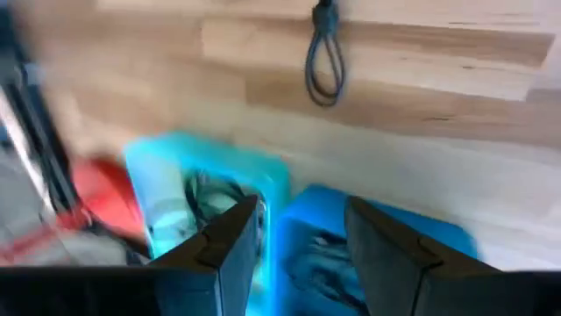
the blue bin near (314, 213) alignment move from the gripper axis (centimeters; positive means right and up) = (2, -8)
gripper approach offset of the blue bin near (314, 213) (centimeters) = 13
